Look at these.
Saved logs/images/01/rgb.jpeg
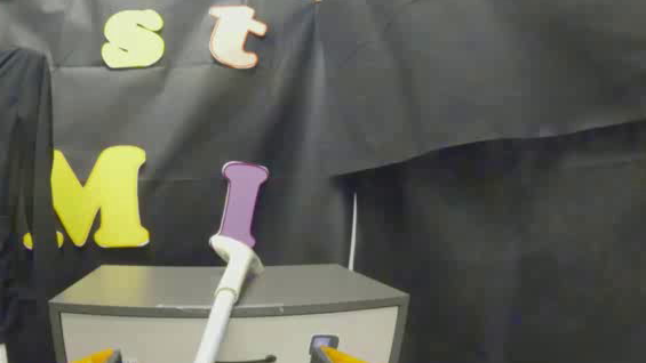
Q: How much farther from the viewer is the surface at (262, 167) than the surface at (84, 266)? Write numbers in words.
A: Twenty-four centimetres
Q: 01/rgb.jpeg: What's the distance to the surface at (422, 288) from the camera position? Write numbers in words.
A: Seventy-six centimetres
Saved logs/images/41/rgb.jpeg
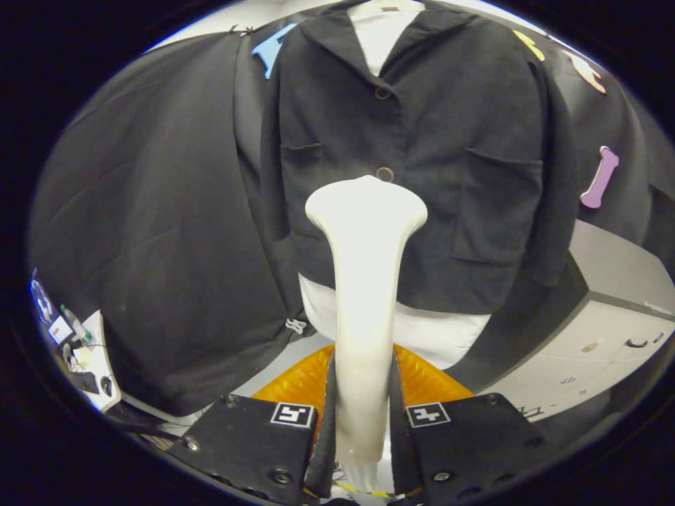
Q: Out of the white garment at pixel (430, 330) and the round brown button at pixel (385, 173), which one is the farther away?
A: The white garment
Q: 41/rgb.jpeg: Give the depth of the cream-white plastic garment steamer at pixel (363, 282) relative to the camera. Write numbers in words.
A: Thirteen centimetres
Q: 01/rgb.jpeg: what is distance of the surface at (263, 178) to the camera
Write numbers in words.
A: One hundred five centimetres
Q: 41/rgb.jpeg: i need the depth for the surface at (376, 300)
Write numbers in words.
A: Twelve centimetres
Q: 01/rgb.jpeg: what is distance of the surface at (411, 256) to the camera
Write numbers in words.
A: Eighty-two centimetres
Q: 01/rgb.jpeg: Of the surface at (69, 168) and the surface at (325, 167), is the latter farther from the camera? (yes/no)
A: Yes
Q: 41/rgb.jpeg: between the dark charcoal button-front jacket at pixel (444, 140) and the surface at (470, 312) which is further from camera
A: The surface at (470, 312)
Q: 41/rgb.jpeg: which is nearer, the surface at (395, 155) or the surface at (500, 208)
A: The surface at (500, 208)
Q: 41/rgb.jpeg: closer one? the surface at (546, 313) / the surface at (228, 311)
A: The surface at (546, 313)
